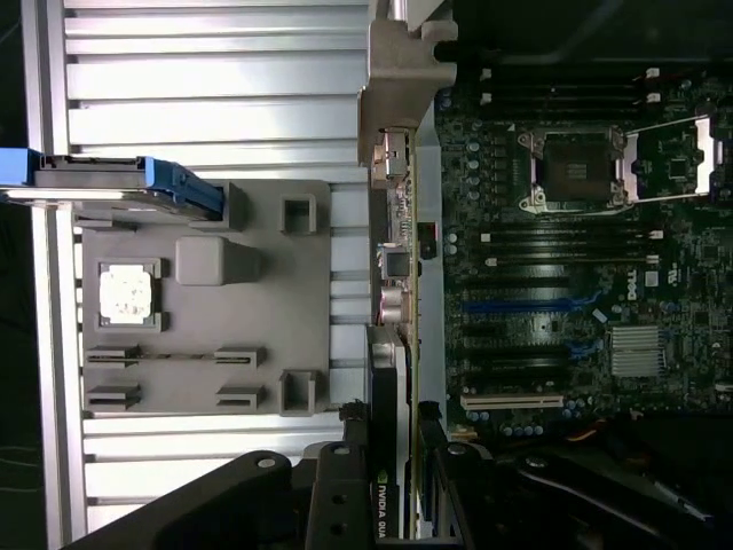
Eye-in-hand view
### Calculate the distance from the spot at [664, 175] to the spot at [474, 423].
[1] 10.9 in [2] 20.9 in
1

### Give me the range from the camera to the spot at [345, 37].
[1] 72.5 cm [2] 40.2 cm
2

